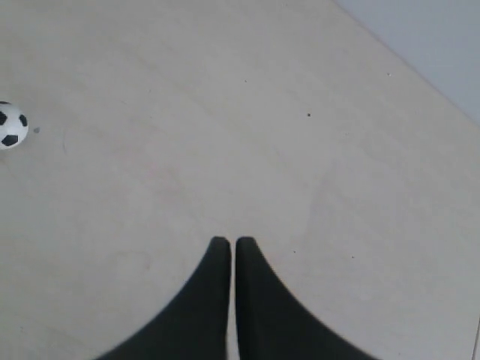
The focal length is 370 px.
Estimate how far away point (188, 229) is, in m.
0.322
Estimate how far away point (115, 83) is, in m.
0.333
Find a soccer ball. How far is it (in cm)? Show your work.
Location: (11, 125)
Endpoints: (14, 104), (14, 147)
Span in the image = 147 - 104 = 43 px
Physical span ≈ 3.1 cm
Distance = focal length · physical span / span in the image = 370 · 3.1 / 43 = 26.7 cm
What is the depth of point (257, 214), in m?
0.352
